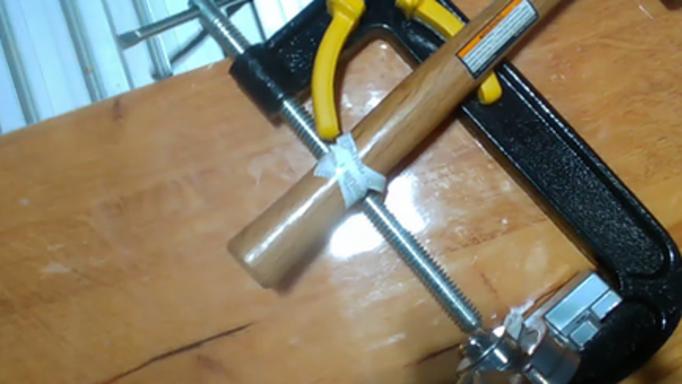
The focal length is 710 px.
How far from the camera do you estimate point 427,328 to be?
1.449 ft

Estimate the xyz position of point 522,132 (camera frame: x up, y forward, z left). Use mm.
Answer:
(36, 435, -112)

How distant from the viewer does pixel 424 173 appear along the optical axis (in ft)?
1.48

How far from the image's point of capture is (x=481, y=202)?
447mm

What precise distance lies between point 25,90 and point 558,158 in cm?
34.2

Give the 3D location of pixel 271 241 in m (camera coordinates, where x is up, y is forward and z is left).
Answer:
(-0.028, 0.400, 0.039)

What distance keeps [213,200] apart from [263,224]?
0.07 meters

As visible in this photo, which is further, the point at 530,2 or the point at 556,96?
the point at 556,96

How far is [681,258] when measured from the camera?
0.42m

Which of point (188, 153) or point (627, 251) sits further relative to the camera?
point (188, 153)

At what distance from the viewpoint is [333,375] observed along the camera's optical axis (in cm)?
44.3

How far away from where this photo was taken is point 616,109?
1.460 feet

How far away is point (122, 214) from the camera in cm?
46.2

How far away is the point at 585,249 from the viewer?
430 millimetres

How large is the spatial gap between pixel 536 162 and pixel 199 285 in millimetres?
224

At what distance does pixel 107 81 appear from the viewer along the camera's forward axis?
474 millimetres

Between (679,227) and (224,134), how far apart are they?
29.3cm

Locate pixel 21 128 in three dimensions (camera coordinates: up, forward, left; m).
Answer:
(0.040, 0.473, 0.204)

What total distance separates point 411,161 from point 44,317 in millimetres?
252

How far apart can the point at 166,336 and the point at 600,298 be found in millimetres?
265

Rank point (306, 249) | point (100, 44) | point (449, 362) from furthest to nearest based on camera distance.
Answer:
point (100, 44), point (449, 362), point (306, 249)

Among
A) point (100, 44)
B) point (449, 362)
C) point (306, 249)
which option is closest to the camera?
point (306, 249)
